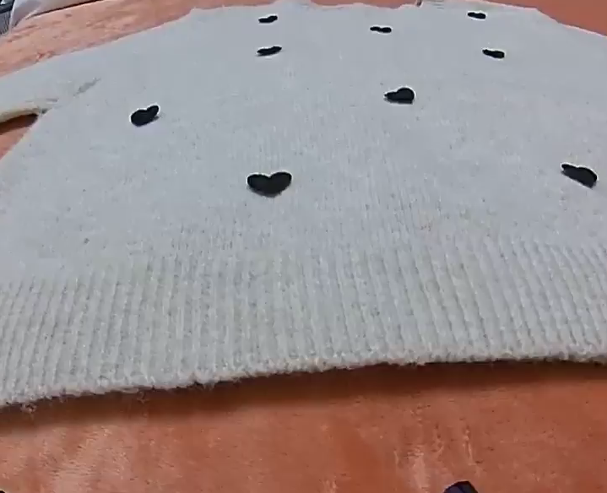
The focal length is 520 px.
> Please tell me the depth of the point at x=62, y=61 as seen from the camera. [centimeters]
47.3 centimeters
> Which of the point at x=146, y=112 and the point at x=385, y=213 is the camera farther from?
the point at x=146, y=112
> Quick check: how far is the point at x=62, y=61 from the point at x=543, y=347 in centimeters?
50.4 centimeters
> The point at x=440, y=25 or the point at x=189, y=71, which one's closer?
the point at x=189, y=71
